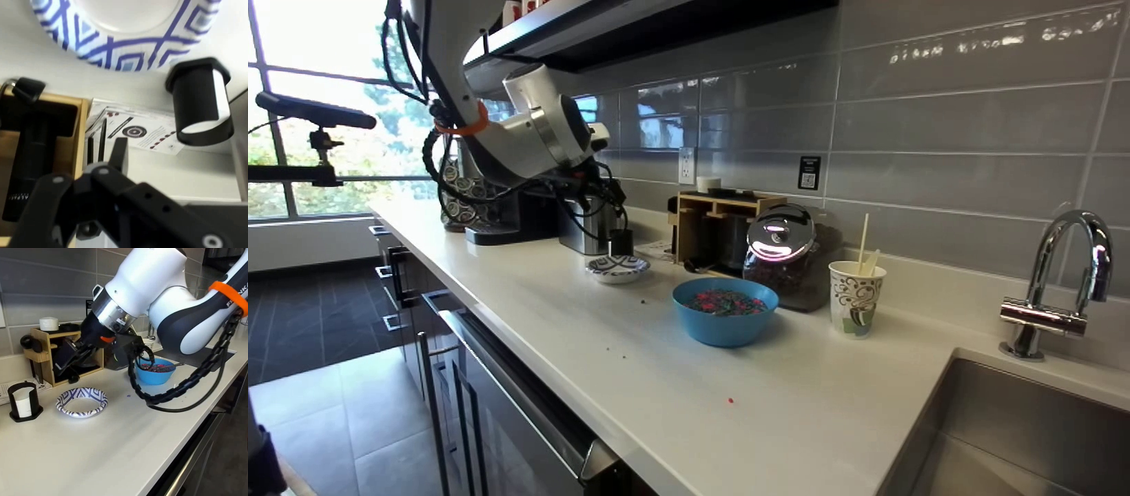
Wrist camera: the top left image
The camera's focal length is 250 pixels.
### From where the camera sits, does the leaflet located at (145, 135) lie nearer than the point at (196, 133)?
nope

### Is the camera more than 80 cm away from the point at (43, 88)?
nope

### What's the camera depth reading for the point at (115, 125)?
about 42.2 cm

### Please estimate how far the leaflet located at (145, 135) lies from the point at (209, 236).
about 38.5 cm

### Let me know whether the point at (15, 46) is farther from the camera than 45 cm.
nope

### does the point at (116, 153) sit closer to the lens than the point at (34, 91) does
yep

